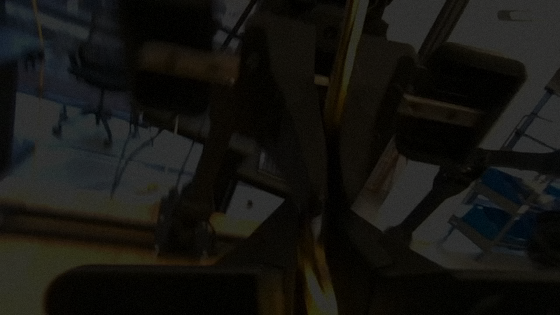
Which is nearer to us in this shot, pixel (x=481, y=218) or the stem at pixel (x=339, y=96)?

The stem at pixel (x=339, y=96).

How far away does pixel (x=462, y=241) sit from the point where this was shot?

352 centimetres.

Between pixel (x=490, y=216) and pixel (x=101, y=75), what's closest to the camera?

Pixel (x=101, y=75).

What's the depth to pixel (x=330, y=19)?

14 centimetres.

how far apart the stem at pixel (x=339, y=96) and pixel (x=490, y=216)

406 centimetres.

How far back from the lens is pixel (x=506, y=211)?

321 centimetres.

